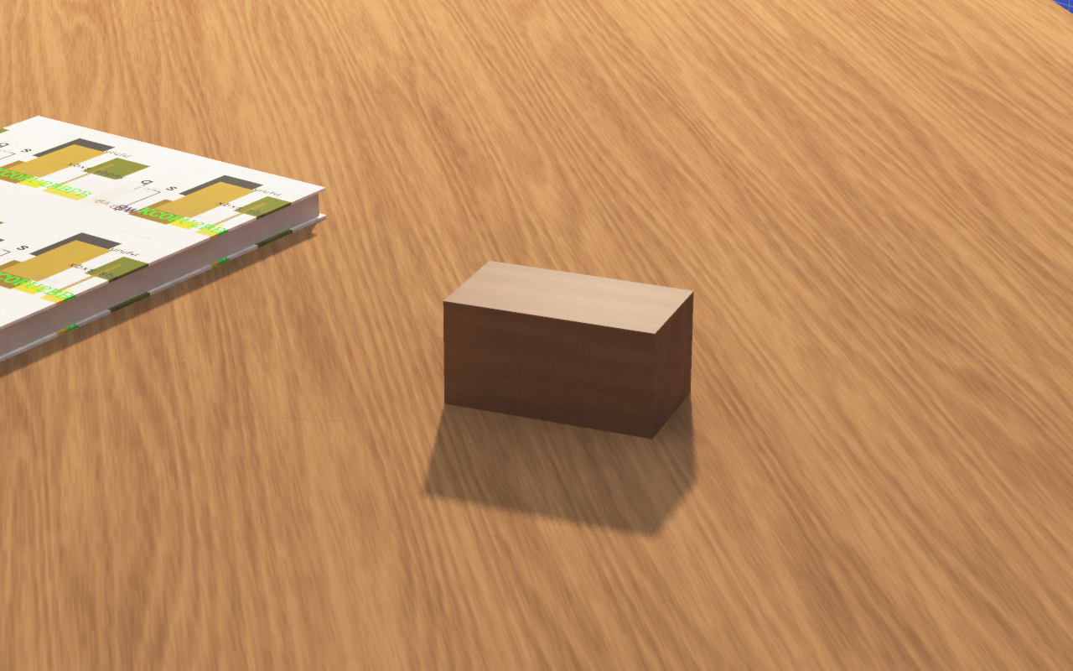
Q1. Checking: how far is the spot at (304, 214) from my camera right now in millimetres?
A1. 861

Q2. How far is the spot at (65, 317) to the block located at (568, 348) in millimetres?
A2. 173

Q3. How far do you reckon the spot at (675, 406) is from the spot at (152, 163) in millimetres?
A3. 261

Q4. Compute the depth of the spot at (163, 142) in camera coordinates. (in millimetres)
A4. 946

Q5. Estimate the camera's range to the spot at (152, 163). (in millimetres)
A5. 888

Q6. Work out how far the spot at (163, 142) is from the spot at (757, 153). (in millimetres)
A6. 228

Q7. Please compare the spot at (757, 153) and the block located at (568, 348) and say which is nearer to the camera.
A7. block located at (568, 348)

